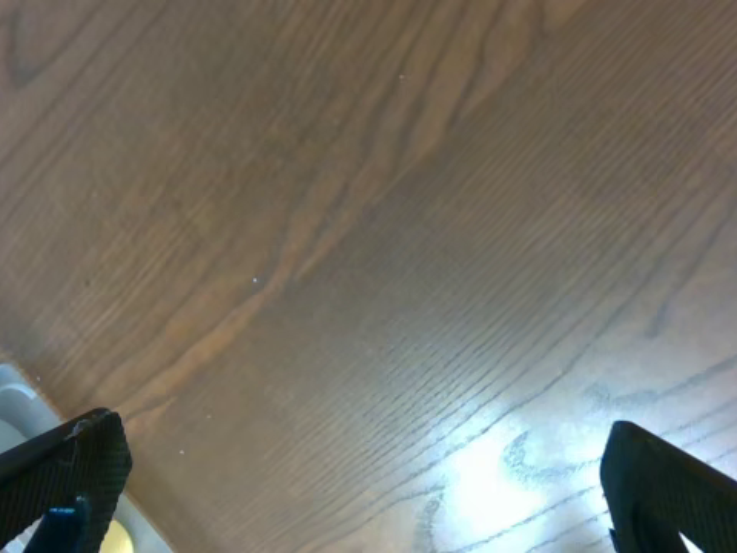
[request] At what distance from the camera does the spot at [6, 198] appear? [inches]
[reply] roughly 15.1 in
[request] Which is at a greater distance from the camera, the spot at [234, 327] or the spot at [599, 351]?
[reply] the spot at [234, 327]
[request] In terms of distance to the camera, which is greater: the spot at [138, 381] or the spot at [687, 386]?
[reply] the spot at [138, 381]
[request] Estimate the distance between the camera and the spot at [459, 235]. [inches]
[reply] roughly 12.6 in
[request] Determine whether the spot at [163, 29] is positioned at a distance of less than 8.7 in from the camera.
[reply] no
[request] Measure how far the spot at [599, 351] and the spot at [234, 327] are from each other. [inches]
[reply] roughly 9.8 in
